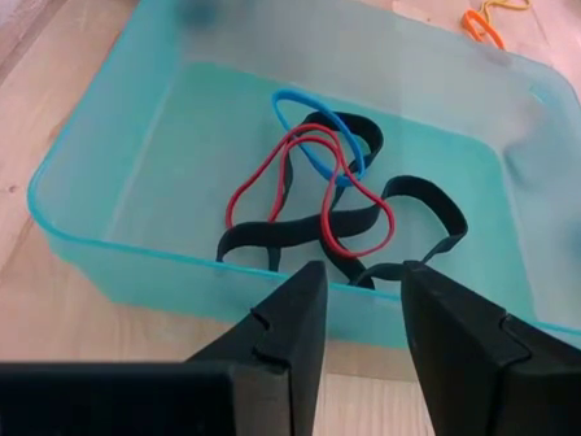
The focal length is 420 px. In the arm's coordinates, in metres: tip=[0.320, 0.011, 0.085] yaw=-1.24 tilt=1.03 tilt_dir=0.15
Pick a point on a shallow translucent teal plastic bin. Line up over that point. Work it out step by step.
Shallow translucent teal plastic bin: at (173, 130)
Going straight down, the gripper lands at: (284, 374)
Gap right in the image ≈ -0.072 m
Gap up in the image ≈ 0.125 m
Image right, in the arm's axes = (cos(yaw), sin(yaw)) = (cos(-1.24), sin(-1.24)) = (0.325, -0.946)
Image up, in the arm's axes = (-sin(yaw), cos(yaw)) = (0.946, 0.325)
Move = gap right · image right + gap up · image up = -0.072 · (0.325, -0.946) + 0.125 · (0.946, 0.325) = (0.095, 0.109) m
New position = tip + move = (0.320, 0.011) + (0.095, 0.109) = (0.415, 0.120) m
Length of the move = √(0.095² + 0.109²) = 0.145 m
Lined up before moving (within 0.02 m)? 0.145 ≥ 0.02, so no
